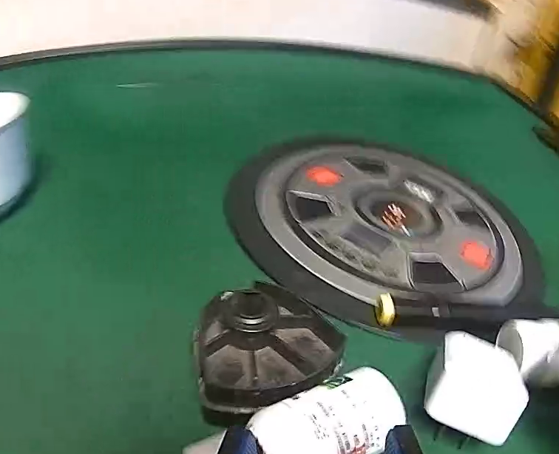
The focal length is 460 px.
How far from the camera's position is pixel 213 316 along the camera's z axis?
0.187m

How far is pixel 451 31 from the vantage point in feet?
4.689

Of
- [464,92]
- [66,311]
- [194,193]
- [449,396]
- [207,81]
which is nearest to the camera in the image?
[449,396]

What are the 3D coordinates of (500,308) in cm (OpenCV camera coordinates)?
(12.4, 4.2, 23.3)

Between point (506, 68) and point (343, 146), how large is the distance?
1.547m

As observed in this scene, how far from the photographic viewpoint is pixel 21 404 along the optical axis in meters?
0.165

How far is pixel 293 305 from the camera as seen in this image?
0.654ft

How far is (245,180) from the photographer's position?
32.4 cm

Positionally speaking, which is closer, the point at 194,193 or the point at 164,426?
the point at 164,426

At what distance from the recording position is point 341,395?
152 mm

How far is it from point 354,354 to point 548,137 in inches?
19.62

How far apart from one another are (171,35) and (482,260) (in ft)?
3.785

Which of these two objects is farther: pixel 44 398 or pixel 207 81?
pixel 207 81

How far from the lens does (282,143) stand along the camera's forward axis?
0.379 m

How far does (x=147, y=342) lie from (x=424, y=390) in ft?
0.435

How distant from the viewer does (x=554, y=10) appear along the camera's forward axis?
1.390 m

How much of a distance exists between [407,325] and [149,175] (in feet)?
0.669

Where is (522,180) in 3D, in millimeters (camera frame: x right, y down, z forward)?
(242, -57, 416)

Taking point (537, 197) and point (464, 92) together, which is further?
point (464, 92)

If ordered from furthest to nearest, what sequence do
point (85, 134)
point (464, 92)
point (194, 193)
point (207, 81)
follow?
point (464, 92) > point (207, 81) > point (85, 134) > point (194, 193)

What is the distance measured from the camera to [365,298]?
241 millimetres

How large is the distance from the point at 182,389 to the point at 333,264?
0.382 ft

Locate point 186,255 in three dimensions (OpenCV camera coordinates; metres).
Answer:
(-0.052, 0.015, 0.254)
